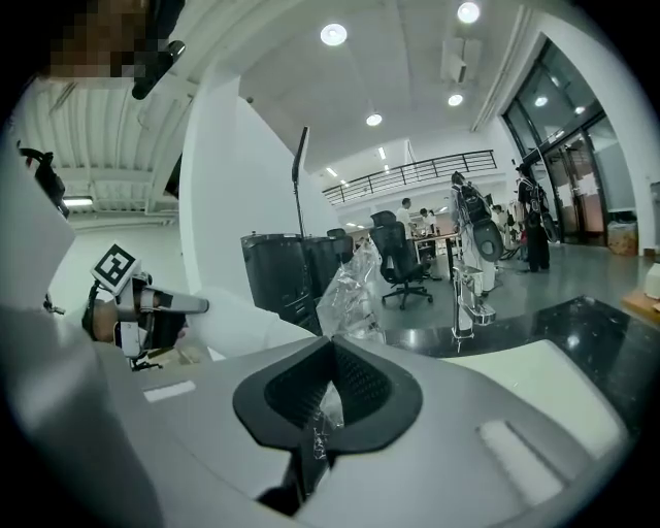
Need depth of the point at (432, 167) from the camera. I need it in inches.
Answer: 182.6
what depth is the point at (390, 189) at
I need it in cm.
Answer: 519.0
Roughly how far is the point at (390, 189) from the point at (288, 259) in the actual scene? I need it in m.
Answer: 5.353
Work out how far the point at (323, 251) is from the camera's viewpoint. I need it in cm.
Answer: 189.6
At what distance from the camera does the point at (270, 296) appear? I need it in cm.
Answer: 101.3
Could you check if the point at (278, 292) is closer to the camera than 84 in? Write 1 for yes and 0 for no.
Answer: 1
